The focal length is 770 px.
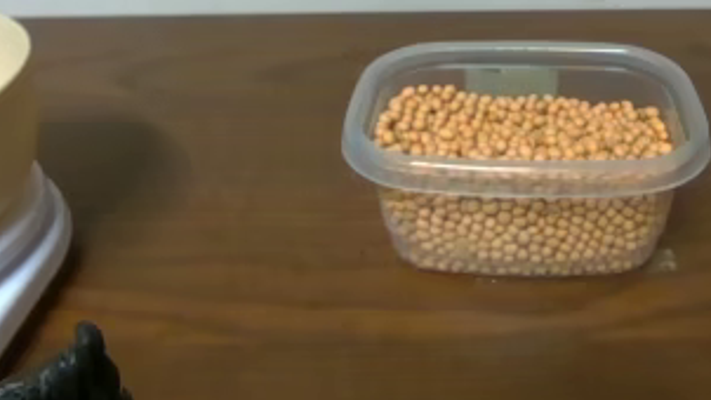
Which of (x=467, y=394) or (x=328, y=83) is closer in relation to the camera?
(x=467, y=394)

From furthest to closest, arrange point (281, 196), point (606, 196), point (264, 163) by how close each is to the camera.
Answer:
1. point (264, 163)
2. point (281, 196)
3. point (606, 196)

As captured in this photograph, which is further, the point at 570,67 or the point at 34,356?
the point at 570,67

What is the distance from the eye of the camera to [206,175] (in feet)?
1.458

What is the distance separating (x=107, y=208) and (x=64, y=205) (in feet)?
0.105

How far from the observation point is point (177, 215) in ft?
1.373

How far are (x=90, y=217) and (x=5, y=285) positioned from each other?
3.14 inches

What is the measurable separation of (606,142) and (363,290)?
0.129 meters

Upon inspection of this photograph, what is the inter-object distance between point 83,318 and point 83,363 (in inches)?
10.92

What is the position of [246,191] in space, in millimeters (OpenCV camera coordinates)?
(-56, -6, 427)

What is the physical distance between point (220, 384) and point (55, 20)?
0.432m

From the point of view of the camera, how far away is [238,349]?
0.336 metres

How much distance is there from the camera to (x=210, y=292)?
1.203 feet

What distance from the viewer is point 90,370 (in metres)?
0.100

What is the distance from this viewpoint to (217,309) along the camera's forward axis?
0.357 meters

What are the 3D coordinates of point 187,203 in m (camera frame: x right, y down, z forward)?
(-0.086, 0.001, 0.425)

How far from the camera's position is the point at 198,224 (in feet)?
1.341

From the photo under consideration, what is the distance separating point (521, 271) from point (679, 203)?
0.344 feet

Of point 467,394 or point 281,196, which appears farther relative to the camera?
point 281,196

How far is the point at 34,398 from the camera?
92 millimetres

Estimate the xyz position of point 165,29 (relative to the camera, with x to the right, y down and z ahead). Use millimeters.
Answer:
(-144, -134, 616)

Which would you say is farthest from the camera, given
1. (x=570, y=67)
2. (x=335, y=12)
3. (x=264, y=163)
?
(x=335, y=12)

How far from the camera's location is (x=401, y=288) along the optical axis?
35.3 centimetres
